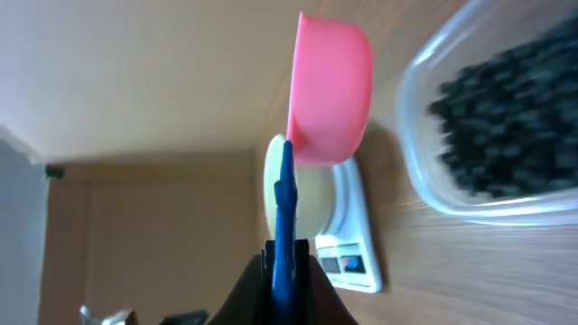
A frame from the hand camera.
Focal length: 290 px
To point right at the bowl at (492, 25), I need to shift 118 mm right and 73 mm up.
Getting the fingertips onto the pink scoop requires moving 21 mm right, 41 mm up and 48 mm forward.
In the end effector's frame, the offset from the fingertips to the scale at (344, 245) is 81 mm right, 207 mm down and 256 mm forward.
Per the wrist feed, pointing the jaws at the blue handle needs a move up.
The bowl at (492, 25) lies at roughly 166 mm from the camera.
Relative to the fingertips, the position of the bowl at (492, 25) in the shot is higher.
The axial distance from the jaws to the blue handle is 6 mm.
